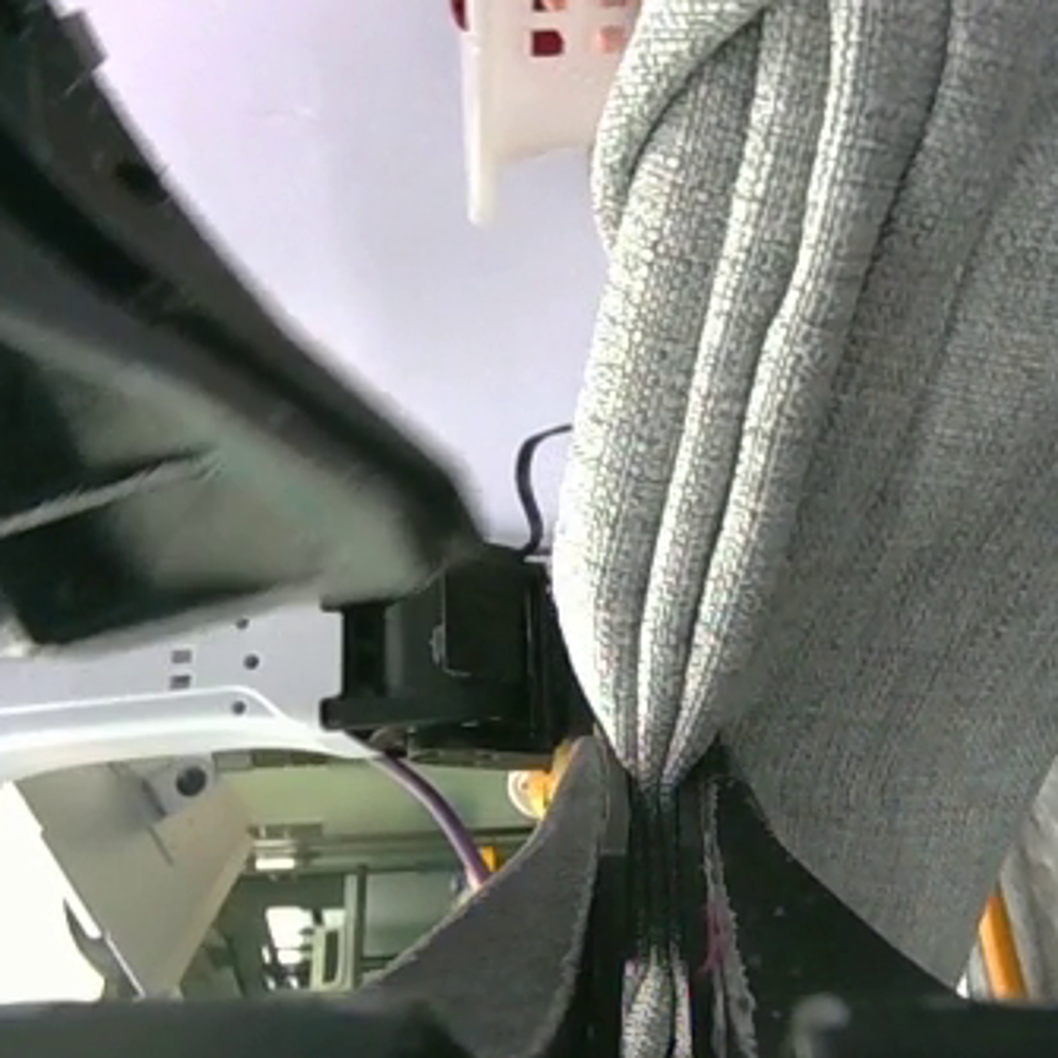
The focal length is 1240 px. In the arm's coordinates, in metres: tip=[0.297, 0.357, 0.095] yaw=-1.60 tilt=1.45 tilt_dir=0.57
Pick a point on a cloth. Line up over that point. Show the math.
Cloth: at (1005, 153)
Spot straight below the gripper: (994, 764)
Offset right in the picture ≈ 0.045 m
Offset up in the picture ≈ 0.058 m
Picture right, in the arm's axes = (cos(yaw), sin(yaw)) = (cos(-1.60), sin(-1.60)) = (-0.029, -1.000)
Picture up, in the arm's axes = (-sin(yaw), cos(yaw)) = (1.000, -0.029)
Move = offset right · picture right + offset up · picture up = 0.045 · (-0.029, -1.000) + 0.058 · (1.000, -0.029) = (0.057, -0.047) m
Goal = tip + move = (0.297, 0.357) + (0.057, -0.047) = (0.354, 0.310) m
Length of the move = √(0.057² + (-0.047)²) = 0.074 m
Lined up before the move (within 0.02 m)? 0.074 ≥ 0.02, so no
